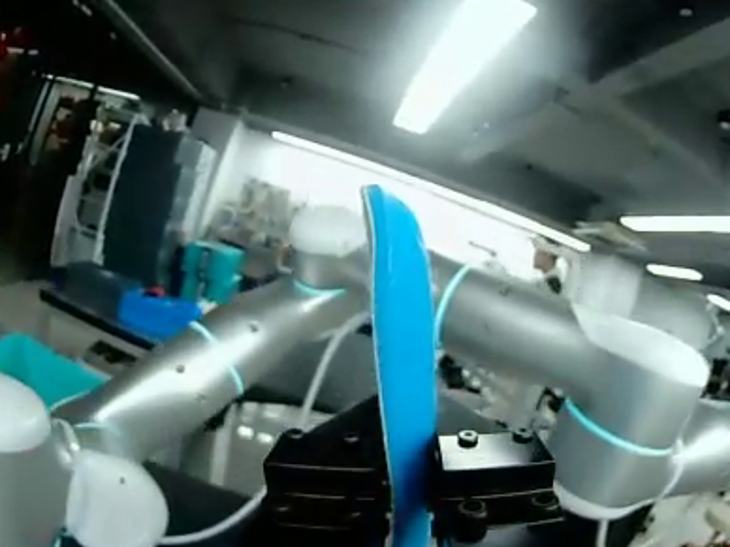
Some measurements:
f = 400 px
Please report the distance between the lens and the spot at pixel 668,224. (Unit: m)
3.37

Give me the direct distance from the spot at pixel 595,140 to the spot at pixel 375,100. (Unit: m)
3.24

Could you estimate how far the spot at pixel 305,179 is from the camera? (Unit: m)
6.60

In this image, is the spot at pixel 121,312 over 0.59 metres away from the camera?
Yes.

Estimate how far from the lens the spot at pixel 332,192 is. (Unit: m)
6.59

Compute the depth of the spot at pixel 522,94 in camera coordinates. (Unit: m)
3.73

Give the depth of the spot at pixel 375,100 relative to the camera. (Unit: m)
5.60

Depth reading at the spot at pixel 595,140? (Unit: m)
3.86

